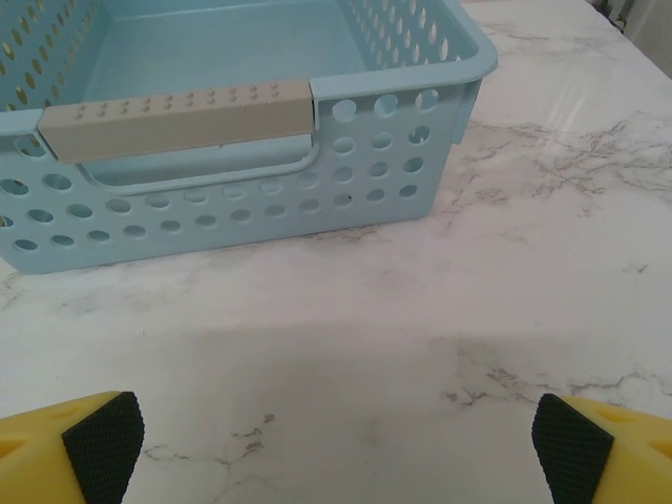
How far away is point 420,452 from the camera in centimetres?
13.9

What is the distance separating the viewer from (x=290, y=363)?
6.26 inches

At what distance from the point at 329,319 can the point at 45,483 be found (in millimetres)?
114

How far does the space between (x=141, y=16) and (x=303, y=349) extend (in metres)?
0.329

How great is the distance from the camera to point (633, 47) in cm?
30.8

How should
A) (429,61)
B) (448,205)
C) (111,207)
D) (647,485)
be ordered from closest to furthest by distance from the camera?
1. (647,485)
2. (111,207)
3. (429,61)
4. (448,205)

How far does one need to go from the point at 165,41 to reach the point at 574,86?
0.299 meters

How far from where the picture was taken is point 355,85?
0.127m

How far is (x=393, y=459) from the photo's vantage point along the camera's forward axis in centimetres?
13.8

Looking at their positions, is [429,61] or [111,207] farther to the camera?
[429,61]

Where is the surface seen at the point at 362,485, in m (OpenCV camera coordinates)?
(0.009, 0.074, 0.133)

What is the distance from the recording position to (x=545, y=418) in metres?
0.089

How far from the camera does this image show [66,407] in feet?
0.267

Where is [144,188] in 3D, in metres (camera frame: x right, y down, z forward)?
(-0.069, -0.024, 0.149)

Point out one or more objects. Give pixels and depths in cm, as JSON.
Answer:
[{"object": "blue basket", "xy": [210, 138], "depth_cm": 13.0}]

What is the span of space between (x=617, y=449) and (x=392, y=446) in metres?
0.084

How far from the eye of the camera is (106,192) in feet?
0.486

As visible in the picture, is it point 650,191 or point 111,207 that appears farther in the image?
point 650,191
